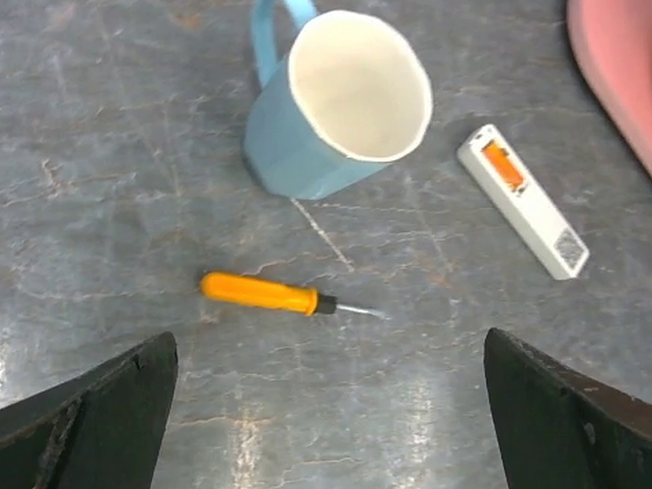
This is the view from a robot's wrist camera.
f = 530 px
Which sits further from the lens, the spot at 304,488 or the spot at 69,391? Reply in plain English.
Between the spot at 69,391 and the spot at 304,488, the object deeper in the scene is the spot at 304,488.
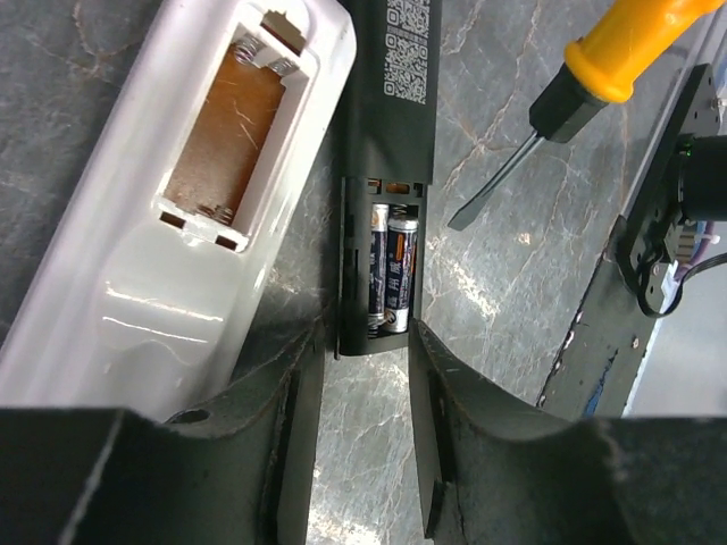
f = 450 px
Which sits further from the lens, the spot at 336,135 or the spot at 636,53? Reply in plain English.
Between the spot at 636,53 and the spot at 336,135, the object deeper in the scene is the spot at 336,135.
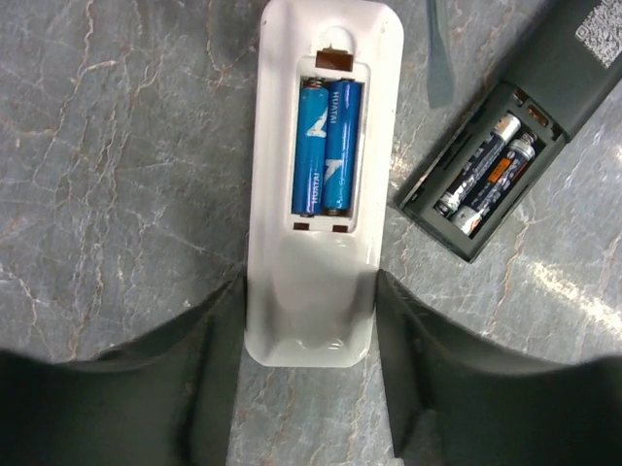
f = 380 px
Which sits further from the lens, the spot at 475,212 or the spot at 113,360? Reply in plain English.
Between the spot at 113,360 and the spot at 475,212, the object deeper in the scene is the spot at 475,212.
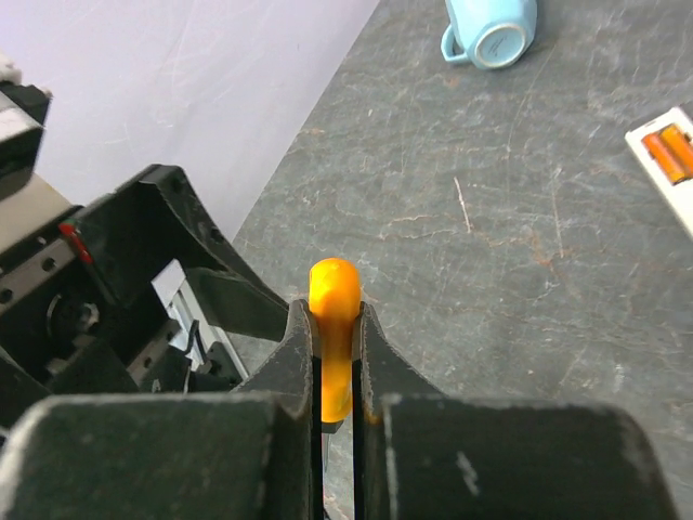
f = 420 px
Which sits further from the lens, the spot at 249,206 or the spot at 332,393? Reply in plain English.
Between the spot at 332,393 and the spot at 249,206, the object deeper in the scene is the spot at 249,206.
